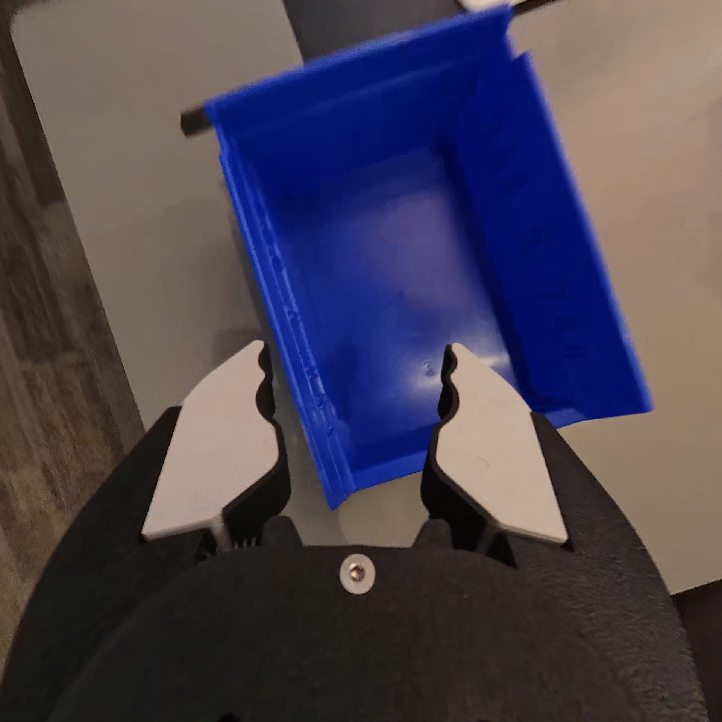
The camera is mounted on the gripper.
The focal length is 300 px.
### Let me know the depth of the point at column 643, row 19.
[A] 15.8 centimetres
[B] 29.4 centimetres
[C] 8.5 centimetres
B

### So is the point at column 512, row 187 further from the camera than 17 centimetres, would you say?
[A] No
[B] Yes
B

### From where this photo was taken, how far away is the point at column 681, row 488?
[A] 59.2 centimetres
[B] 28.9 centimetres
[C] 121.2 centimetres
B

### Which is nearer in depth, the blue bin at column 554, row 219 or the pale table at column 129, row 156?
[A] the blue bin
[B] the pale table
A

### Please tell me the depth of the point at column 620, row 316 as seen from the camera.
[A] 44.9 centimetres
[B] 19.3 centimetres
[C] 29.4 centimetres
B

